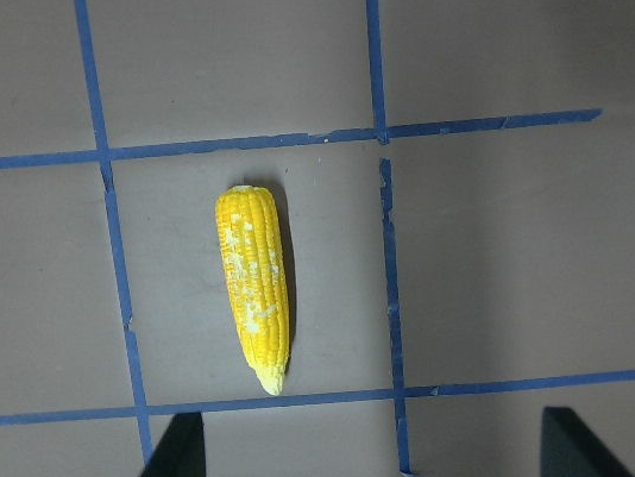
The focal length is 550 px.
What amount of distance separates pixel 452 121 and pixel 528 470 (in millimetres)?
337

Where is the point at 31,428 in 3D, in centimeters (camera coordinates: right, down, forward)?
(-27.1, 18.0, 53.0)

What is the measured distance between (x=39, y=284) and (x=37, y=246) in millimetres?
35

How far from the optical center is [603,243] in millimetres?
479

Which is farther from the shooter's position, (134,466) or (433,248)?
(134,466)

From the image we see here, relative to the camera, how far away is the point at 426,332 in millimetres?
500

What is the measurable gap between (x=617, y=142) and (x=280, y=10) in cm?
30.3

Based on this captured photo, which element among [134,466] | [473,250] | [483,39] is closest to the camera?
[483,39]

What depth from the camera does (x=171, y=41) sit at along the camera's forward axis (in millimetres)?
453

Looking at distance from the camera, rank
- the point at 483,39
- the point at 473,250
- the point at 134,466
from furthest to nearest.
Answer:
the point at 134,466, the point at 473,250, the point at 483,39

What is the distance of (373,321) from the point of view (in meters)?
0.50

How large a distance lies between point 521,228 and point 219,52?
0.30 meters

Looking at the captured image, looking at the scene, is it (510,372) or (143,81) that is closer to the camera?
(143,81)

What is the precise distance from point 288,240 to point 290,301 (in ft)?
0.18

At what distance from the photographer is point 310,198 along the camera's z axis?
47.8cm

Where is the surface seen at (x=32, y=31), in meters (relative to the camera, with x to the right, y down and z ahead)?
(-0.235, -0.171, 0.454)

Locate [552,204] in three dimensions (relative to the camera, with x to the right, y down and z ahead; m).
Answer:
(0.203, -0.030, 0.473)

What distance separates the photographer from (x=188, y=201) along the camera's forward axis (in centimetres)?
48.1

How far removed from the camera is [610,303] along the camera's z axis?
490 mm

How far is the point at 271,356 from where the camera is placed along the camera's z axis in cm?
46.7

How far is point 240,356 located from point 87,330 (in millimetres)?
141

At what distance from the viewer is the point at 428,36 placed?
1.466 ft
